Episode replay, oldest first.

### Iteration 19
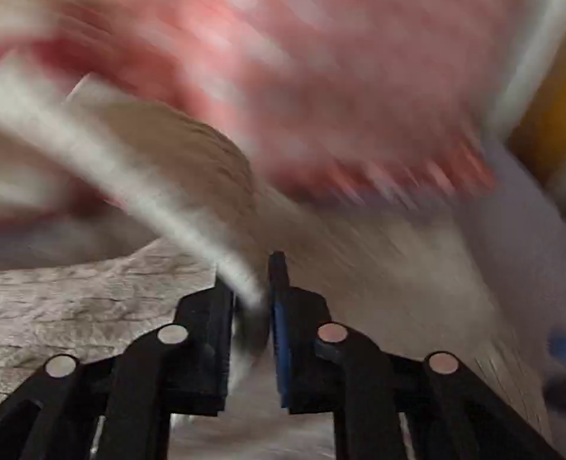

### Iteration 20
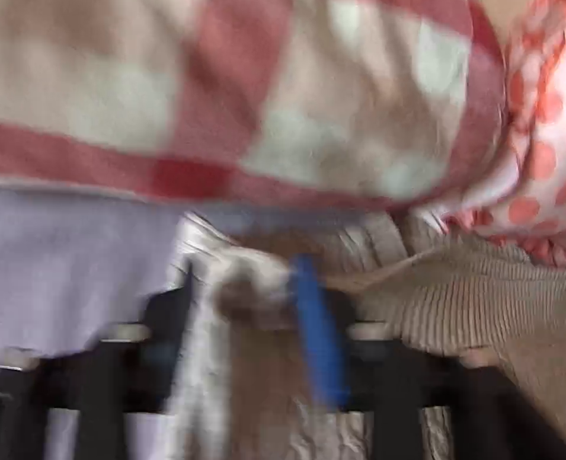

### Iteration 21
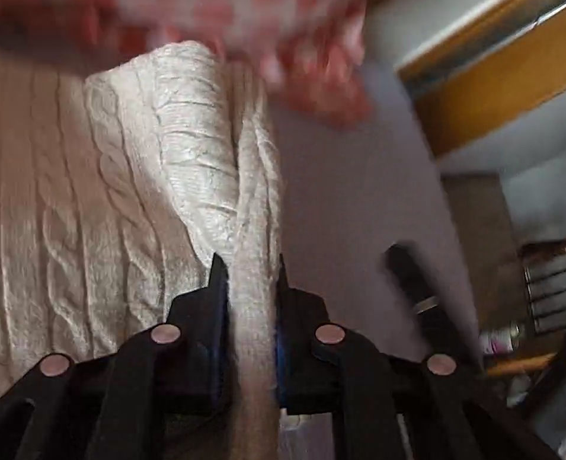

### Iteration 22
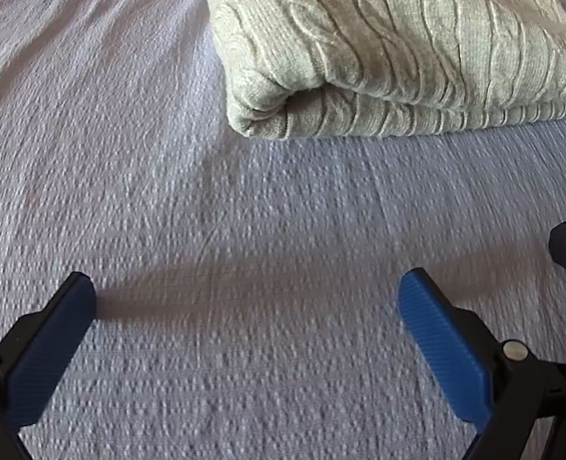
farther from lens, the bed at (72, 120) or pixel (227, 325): The bed at (72, 120)
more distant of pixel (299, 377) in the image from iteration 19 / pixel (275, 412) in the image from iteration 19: Pixel (275, 412) in the image from iteration 19
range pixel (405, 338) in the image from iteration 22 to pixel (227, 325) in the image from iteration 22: 0.061 metres
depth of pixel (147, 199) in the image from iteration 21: 0.132 metres
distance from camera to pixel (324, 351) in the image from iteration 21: 0.078 metres
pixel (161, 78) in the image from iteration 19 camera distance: 0.233 metres
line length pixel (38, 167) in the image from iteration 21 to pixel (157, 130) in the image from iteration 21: 0.051 metres
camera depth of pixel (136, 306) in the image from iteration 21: 0.120 metres
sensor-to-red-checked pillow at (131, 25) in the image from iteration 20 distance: 0.095 metres
